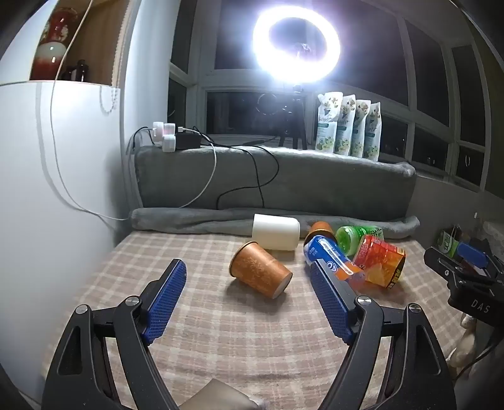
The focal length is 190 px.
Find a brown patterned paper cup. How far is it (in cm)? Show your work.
Position in the image: (252, 265)
Edges: (248, 284), (272, 256)
Size in pixels = sqrt((272 - 248)**2 + (284 - 256)**2) = 37 px
Real size ~ 5.8 cm
Depth = focal length * real size / size in pixels = 190 * 5.8 / 37 = 29.8 cm
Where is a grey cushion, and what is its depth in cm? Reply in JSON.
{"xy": [314, 183], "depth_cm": 46.3}
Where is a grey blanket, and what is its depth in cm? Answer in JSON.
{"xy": [235, 221], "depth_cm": 46.6}
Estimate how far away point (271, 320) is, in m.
0.246
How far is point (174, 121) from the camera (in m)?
0.971
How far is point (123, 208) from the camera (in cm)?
48.6
